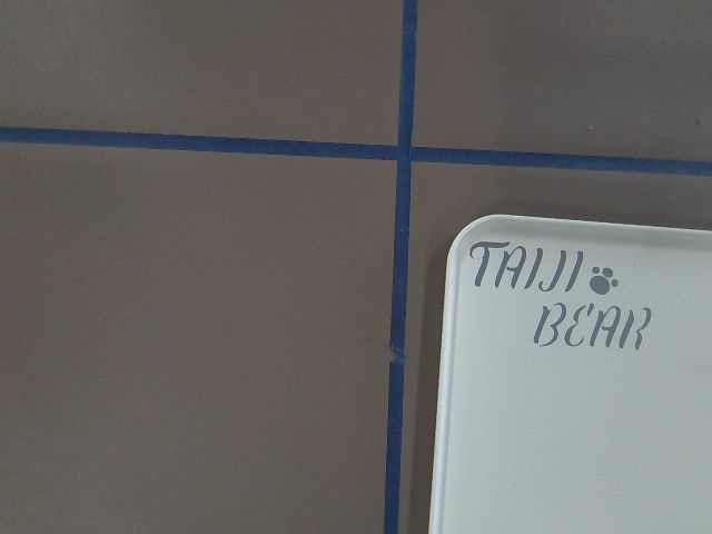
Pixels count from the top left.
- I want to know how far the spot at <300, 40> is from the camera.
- I'd estimate 34.6 centimetres.
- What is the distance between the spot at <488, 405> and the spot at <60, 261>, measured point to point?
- My estimate is 29.9 centimetres.
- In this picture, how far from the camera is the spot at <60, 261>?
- 33.8 centimetres or so.
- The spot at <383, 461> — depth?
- 34.8 centimetres or so.
